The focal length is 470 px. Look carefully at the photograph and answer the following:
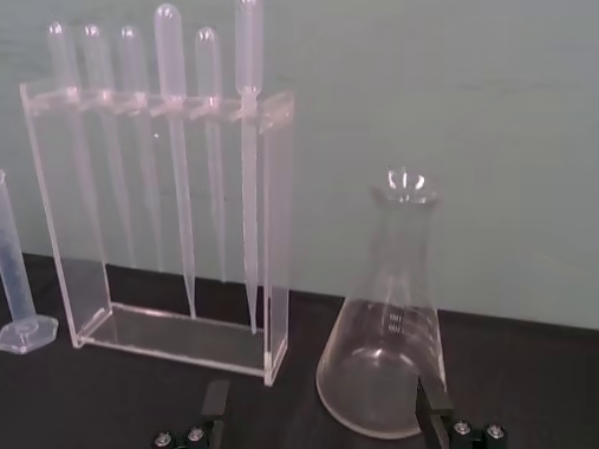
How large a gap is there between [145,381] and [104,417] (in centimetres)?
3.6

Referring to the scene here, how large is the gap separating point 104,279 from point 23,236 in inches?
22.53

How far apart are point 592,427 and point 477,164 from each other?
0.365 m

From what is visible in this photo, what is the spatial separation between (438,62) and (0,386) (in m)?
0.533

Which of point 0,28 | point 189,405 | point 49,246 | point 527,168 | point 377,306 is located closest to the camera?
point 377,306

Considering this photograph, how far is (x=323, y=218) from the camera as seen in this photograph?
2.193 feet

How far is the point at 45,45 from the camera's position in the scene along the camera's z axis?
65.5 centimetres

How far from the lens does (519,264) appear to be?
63.3 centimetres

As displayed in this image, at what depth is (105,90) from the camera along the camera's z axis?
278 mm

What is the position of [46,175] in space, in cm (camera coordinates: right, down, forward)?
(-15.8, -3.1, 28.9)

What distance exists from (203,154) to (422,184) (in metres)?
0.454

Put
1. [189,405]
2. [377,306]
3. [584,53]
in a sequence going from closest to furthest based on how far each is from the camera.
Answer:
[377,306]
[189,405]
[584,53]

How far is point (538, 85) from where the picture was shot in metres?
0.539

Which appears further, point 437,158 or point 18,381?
point 437,158

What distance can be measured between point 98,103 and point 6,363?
0.653ft

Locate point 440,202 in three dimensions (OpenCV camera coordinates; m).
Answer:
(0.188, -0.029, 0.625)

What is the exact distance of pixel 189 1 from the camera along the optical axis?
23.19 inches

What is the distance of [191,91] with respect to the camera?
63.5 centimetres

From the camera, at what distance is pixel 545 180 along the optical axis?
579 mm

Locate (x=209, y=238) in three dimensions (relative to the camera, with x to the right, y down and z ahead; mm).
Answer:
(-132, 20, 685)

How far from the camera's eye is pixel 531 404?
0.999 feet

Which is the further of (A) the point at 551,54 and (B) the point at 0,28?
(B) the point at 0,28

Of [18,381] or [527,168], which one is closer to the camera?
[18,381]
